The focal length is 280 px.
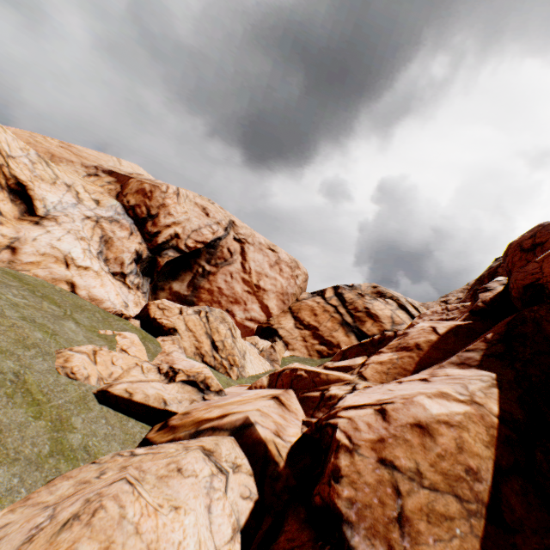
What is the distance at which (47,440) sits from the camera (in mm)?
8078

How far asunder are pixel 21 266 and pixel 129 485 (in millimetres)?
21040

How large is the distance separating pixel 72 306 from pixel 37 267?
597cm

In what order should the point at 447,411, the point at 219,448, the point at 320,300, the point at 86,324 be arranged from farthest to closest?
1. the point at 320,300
2. the point at 86,324
3. the point at 219,448
4. the point at 447,411

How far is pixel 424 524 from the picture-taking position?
525 centimetres

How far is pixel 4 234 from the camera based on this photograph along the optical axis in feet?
62.2

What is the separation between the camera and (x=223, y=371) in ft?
65.1

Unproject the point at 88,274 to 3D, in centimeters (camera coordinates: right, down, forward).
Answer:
(-1529, -4, 2250)

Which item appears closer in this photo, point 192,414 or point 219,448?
point 219,448

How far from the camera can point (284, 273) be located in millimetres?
40156

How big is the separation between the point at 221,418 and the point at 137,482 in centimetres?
455

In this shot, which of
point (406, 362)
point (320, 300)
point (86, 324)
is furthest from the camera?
point (320, 300)

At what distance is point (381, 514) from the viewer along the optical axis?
17.4 ft

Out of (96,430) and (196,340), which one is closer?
(96,430)

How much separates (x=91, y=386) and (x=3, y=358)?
2940mm

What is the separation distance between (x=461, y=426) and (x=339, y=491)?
3.50 metres

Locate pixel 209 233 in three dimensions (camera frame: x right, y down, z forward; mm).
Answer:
(-8061, -5110, 33719)

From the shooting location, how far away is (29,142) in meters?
31.9

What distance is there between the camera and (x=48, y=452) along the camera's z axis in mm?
7816

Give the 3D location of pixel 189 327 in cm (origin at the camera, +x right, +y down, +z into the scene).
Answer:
(-643, 397, 2067)

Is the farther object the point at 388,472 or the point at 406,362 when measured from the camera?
the point at 406,362

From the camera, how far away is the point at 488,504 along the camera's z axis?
18.9 ft

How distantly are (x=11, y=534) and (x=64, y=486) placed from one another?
241cm
